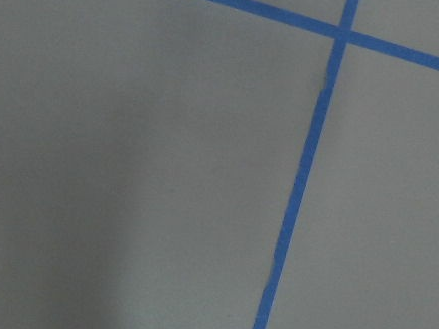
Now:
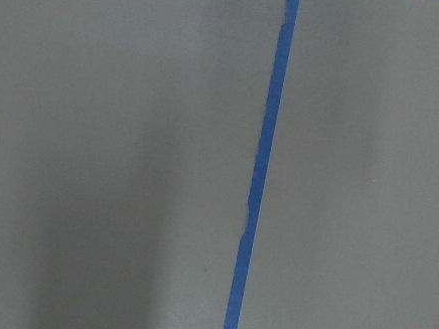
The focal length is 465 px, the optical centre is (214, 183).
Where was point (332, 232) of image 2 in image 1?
[349, 289]
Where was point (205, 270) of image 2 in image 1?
[228, 317]
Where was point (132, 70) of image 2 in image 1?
[174, 120]
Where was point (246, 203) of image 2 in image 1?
[272, 256]
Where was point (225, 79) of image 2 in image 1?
[262, 137]
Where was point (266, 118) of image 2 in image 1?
[298, 177]
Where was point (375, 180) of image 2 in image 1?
[392, 243]
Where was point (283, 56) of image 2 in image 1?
[319, 120]
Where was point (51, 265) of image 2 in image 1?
[79, 303]
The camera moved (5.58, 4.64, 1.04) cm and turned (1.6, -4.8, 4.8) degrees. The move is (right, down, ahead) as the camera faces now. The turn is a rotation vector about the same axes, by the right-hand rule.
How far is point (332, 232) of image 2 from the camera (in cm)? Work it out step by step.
Same point in image 1: (349, 289)
Lens distortion: small
With the camera's turn undone = (349, 289) rotated by (-1.6, 4.8, -4.8) degrees = (403, 292)
Shift in x = 403 - 332 = 71 px
Pixels from centre = 403 - 214 = 189 px
Depth = (focal length * move right - pixels from centre * move ahead) / shift = (465 * 5.58 - 189 * 1.04) / 71 = (2594.7 - 196.56) / 71 = 2398.14 / 71 = 33.8 cm
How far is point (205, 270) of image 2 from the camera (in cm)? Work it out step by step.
Same point in image 1: (228, 317)
Lens distortion: small
With the camera's turn undone = (228, 317) rotated by (-1.6, 4.8, -4.8) degrees = (279, 329)
Shift in x = 279 - 205 = 74 px
Pixels from centre = 279 - 214 = 65 px
Depth = (focal length * move right - pixels from centre * move ahead) / shift = (465 * 5.58 - 65 * 1.04) / 74 = (2594.7 - 67.6) / 74 = 2527.1 / 74 = 34.1 cm
